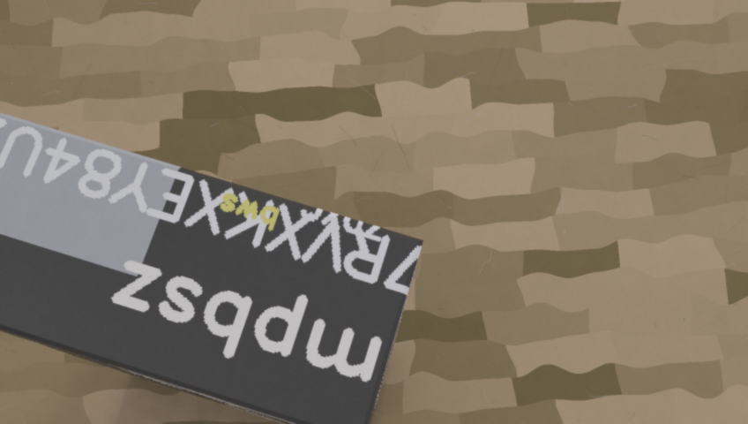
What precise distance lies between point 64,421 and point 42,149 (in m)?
0.182

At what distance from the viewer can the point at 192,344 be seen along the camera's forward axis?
15.3 centimetres

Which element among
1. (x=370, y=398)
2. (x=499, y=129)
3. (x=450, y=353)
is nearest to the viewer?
(x=370, y=398)

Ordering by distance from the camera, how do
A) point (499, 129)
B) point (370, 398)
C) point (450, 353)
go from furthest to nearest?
point (499, 129), point (450, 353), point (370, 398)

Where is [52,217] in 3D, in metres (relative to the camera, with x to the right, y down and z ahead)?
(-0.058, 0.001, 0.159)

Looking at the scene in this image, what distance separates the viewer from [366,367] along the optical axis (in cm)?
15.2

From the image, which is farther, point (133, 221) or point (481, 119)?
point (481, 119)

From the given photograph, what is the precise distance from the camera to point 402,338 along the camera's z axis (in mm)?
324

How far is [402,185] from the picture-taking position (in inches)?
13.36

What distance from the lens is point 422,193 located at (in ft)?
1.111

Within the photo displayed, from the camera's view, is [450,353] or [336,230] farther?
[450,353]

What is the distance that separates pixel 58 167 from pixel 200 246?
3.1cm

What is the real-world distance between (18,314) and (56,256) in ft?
0.039

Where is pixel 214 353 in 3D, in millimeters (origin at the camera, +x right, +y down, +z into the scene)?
(-28, 25, 153)

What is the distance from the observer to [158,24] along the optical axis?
0.356 m

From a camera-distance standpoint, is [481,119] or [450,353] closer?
[450,353]

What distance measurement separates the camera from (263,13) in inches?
14.10

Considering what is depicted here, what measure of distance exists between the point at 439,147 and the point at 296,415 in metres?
0.206

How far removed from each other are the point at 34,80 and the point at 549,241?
0.695 ft

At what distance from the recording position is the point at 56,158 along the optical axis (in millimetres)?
162

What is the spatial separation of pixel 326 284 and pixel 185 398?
180 mm

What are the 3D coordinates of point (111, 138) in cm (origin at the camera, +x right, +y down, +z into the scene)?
(-10.3, -2.9, 34.3)

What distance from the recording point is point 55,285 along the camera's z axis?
15.6 cm
